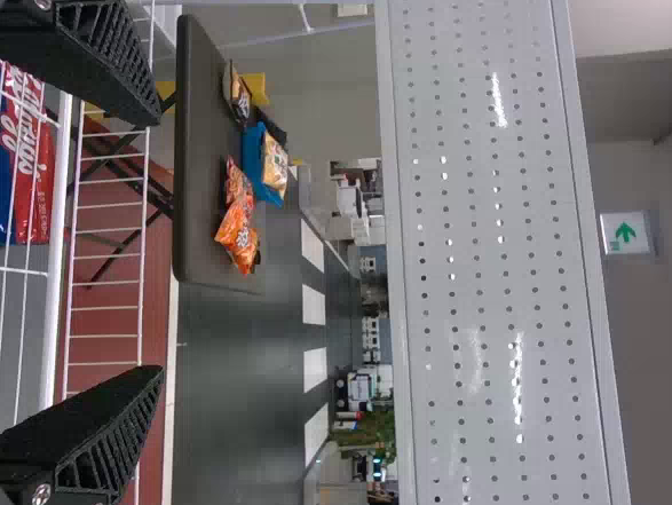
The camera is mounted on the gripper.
Query: Quick one: the surface at (x=187, y=421) nearer the lens than the surface at (x=654, y=141)? (Y/N)
Result: N
Query: Using depth, how far is the surface at (x=669, y=173) from the surface at (x=452, y=179)? No need to be exact. Use a full sentence.
Result: distance from the surface at (x=669, y=173) to the surface at (x=452, y=179) is roughly 2.2 meters
Query: delta depth the surface at (x=311, y=229) vs the surface at (x=215, y=89)? No need to be exact. Use a full sentence.
Result: Relative to the camera, the surface at (x=311, y=229) is deeper than the surface at (x=215, y=89) by 5.7 meters.
Query: Tell me how far into the scene the surface at (x=452, y=179) sits, measured from the camera. No need to be exact. Use a full sentence.
Result: By my estimate, the surface at (x=452, y=179) is 0.4 meters from the camera.
Query: If I'm looking through this camera, how far away is the surface at (x=669, y=173)? No need to be exact. Use a full sentence.
Result: In this image, the depth of the surface at (x=669, y=173) is roughly 2.1 meters.
Query: If I'm looking through this camera, how far away is the surface at (x=538, y=151)? No need to be exact. Use a full sentence.
Result: The z-distance from the camera to the surface at (x=538, y=151) is 0.4 meters.
